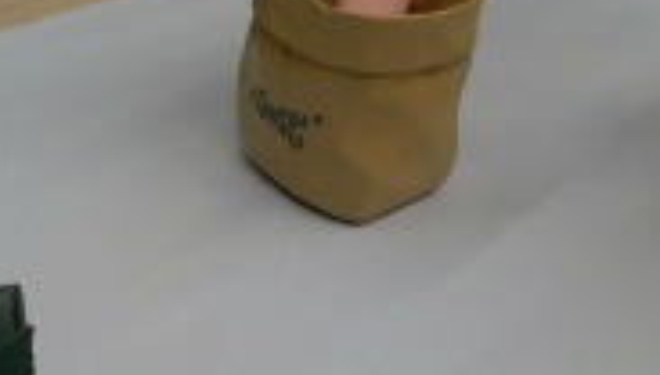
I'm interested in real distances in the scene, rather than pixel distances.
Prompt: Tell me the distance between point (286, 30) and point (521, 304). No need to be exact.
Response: 117 millimeters

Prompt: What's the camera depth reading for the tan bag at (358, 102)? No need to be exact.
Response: 253 millimeters

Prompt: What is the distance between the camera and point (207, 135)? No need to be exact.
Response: 325 millimeters

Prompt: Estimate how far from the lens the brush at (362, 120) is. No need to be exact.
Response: I can't spot any brush.

